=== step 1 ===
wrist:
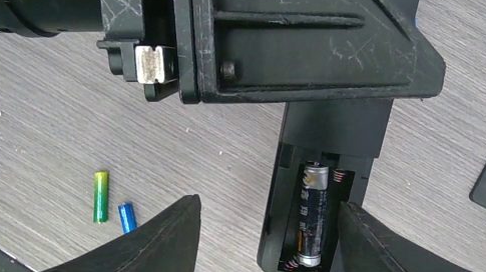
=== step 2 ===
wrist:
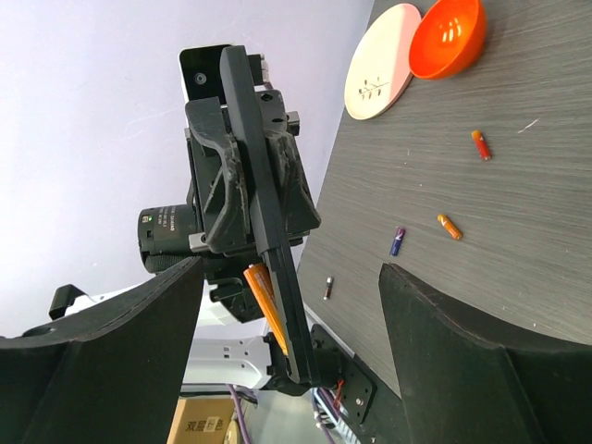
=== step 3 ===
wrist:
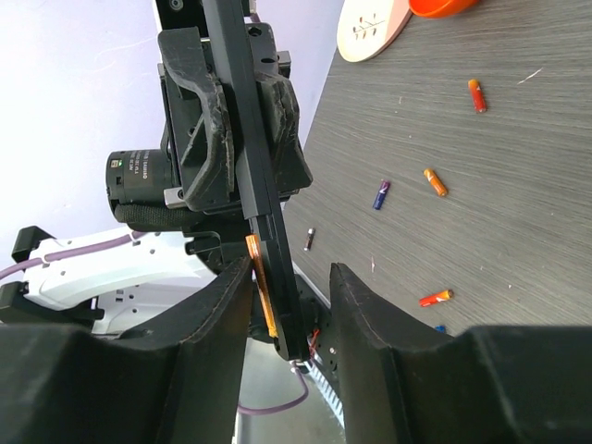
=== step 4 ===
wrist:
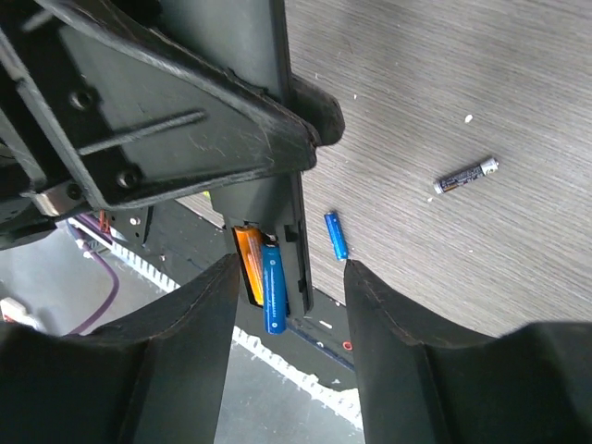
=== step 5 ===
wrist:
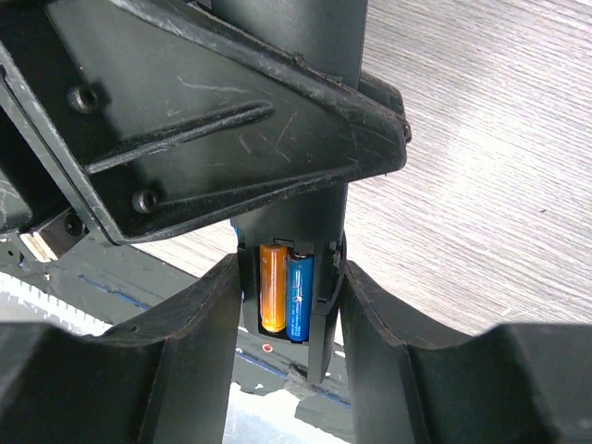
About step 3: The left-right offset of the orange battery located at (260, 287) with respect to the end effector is 1cm left.
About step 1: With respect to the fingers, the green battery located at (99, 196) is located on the left.
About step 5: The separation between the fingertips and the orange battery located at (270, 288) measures 2cm.
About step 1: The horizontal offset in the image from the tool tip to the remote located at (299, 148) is 1cm right.
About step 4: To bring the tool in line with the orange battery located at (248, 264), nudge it left.
